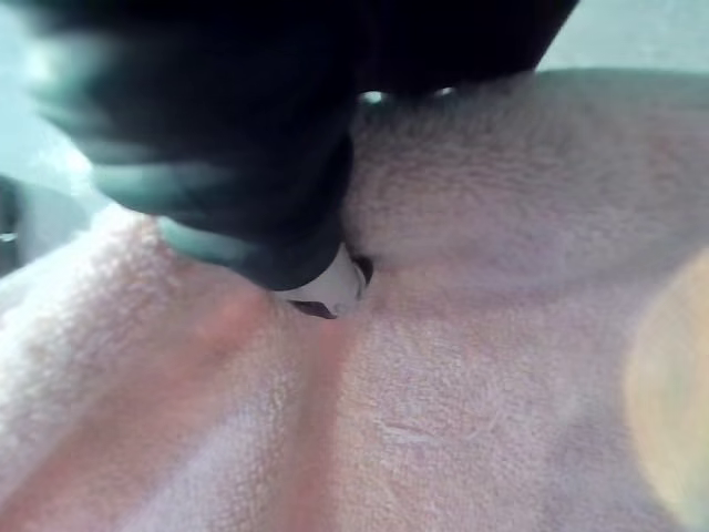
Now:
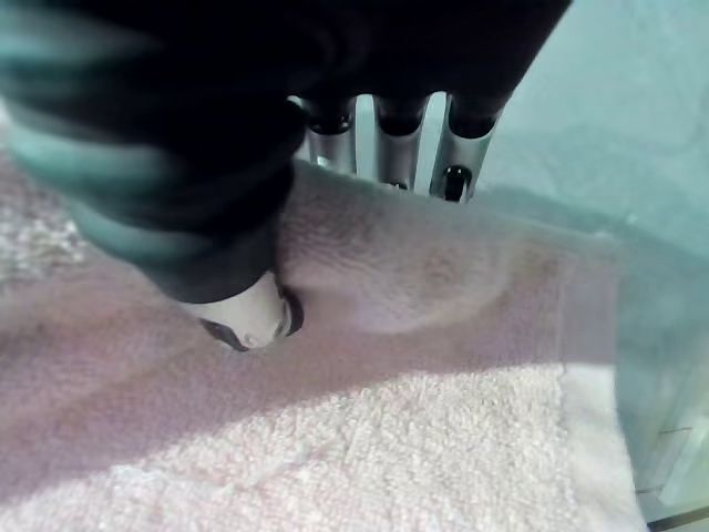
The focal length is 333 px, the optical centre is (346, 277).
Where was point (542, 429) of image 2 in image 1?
out of view
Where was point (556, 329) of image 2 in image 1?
out of view
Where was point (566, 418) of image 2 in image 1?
out of view
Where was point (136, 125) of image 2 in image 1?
on the gripper
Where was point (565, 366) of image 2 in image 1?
out of view
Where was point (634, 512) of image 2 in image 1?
out of view
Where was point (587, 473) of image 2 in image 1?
out of view
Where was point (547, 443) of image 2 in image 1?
out of view
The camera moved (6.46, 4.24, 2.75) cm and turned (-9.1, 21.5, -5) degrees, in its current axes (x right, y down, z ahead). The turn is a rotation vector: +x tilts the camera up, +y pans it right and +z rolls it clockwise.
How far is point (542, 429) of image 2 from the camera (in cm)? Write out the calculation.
Match in image 1: out of view, so can't triangulate
Depth ≈ 13.2 cm
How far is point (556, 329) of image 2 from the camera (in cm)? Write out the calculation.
Match in image 1: out of view, so can't triangulate
Depth ≈ 14.1 cm
